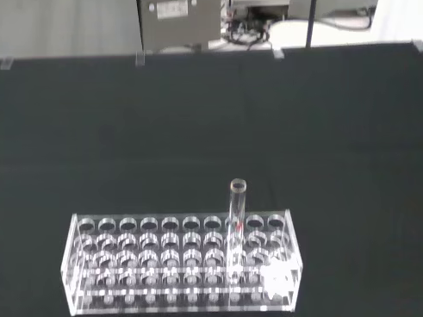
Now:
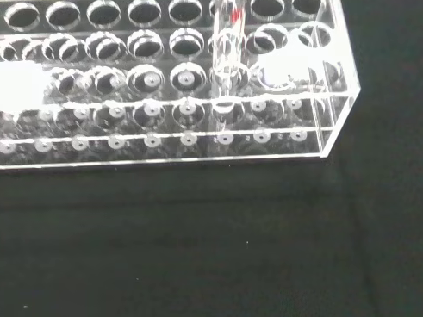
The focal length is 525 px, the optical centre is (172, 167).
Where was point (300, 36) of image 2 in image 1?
[273, 239]
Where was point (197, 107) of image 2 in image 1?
[219, 275]
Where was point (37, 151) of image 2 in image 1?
[125, 302]
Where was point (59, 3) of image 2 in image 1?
[146, 218]
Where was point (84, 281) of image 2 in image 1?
out of view
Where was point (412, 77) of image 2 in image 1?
[341, 266]
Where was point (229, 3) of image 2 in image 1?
[235, 221]
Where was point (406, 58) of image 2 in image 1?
[337, 255]
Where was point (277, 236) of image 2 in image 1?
out of view
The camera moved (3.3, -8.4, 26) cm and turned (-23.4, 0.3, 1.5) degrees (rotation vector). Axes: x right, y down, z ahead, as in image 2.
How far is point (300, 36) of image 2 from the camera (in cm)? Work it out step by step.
Match in image 1: (273, 239)
Lens distortion: small
Corrected for the turn = (273, 239) rotated by (23.4, -0.3, -1.5) degrees = (272, 18)
Shift in x = 272 - 300 = -28 px
Pixels from centre = 272 - 172 = 100 px
Depth = (focal length * move right - pixels from centre * move ahead) / shift = (525 * 3.3 - 100 * 26) / (-28) = (1732.5 - 2600) / (-28) = -867.5 / (-28) = 31.0 cm
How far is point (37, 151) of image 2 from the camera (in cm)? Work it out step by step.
Match in image 1: (125, 302)
Lens distortion: small
Corrected for the turn = (125, 302) rotated by (23.4, -0.3, -1.5) degrees = (124, 85)
Shift in x = 124 - 37 = 87 px
Pixels from centre = 124 - 172 = -48 px
Depth = (focal length * move right - pixels from centre * move ahead) / shift = (525 * 3.3 - (-48) * 26) / 87 = (1732.5 - (-1248)) / 87 = 2980.5 / 87 = 34.3 cm
